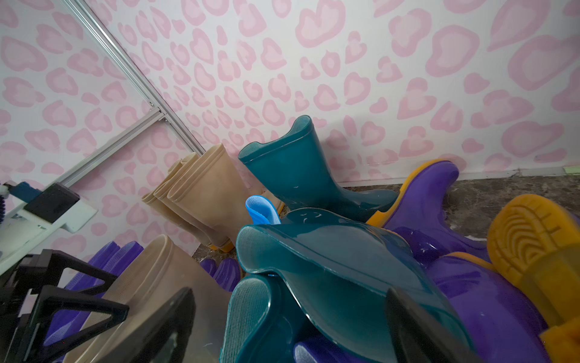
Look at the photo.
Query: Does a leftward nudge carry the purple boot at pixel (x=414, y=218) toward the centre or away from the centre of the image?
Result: Toward the centre.
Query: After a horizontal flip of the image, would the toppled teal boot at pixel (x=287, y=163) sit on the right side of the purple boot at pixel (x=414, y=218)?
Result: Yes.
